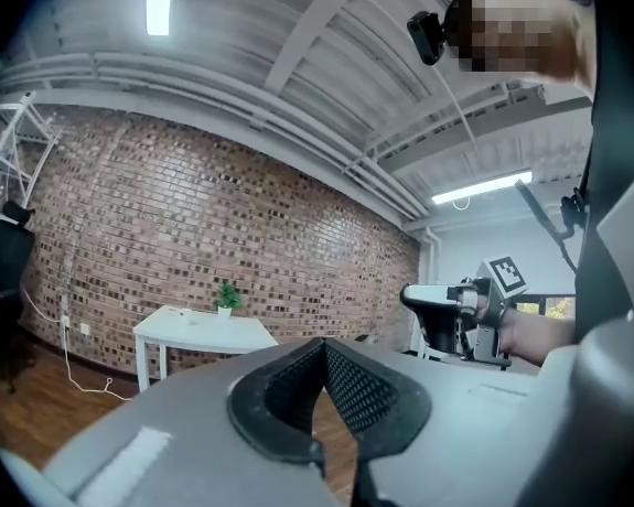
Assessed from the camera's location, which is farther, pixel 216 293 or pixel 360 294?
pixel 360 294

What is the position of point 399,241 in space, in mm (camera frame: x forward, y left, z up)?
(2753, -1460, 214)

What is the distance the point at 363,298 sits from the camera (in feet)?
7.009

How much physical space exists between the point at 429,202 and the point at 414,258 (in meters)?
1.116

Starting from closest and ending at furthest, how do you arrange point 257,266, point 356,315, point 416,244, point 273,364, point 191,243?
1. point 273,364
2. point 191,243
3. point 257,266
4. point 356,315
5. point 416,244

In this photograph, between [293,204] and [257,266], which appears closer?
[257,266]

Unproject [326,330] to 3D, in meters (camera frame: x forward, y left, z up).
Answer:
(1.784, -0.112, -0.878)

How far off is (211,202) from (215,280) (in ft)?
2.202

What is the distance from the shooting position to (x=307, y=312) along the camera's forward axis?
5.499 feet

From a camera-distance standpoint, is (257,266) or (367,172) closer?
(257,266)

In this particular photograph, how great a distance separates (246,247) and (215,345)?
2.895 feet

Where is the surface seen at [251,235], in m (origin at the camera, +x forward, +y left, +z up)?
(1.451, 0.589, 0.168)

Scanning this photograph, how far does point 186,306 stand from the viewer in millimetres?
1103

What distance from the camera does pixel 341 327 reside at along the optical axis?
6.214ft

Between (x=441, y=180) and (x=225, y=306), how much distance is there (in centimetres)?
319.7

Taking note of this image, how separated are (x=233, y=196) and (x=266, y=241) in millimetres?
515

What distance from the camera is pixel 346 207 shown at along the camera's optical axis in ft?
6.940

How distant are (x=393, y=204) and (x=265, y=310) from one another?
224.5 cm

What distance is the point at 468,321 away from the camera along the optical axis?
7.52 inches

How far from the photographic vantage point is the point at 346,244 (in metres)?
2.055

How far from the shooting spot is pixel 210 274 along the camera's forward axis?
1232mm

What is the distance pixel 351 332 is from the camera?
1.971 metres

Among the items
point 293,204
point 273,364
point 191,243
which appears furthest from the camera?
point 293,204
